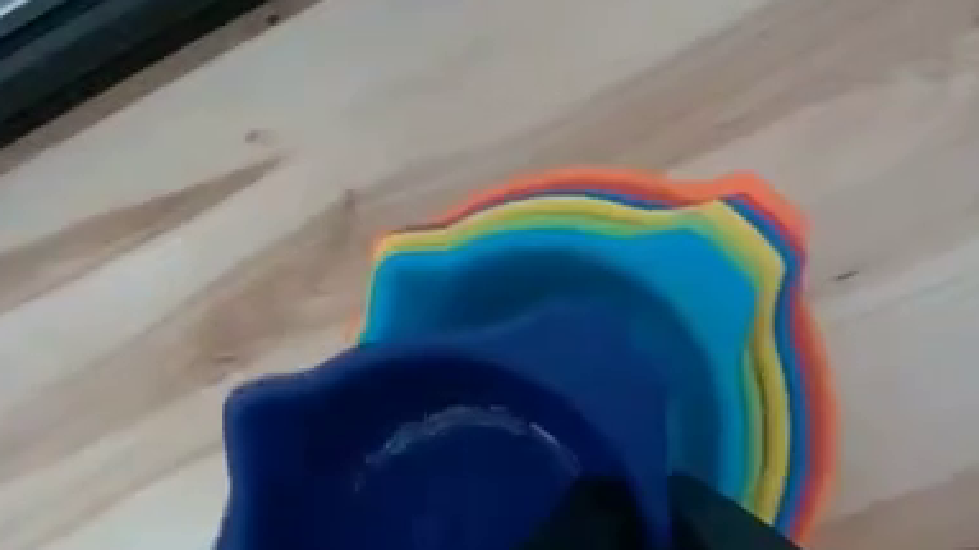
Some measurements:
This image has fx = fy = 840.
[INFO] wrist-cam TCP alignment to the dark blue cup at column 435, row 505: left 2.7cm, up 0.1cm
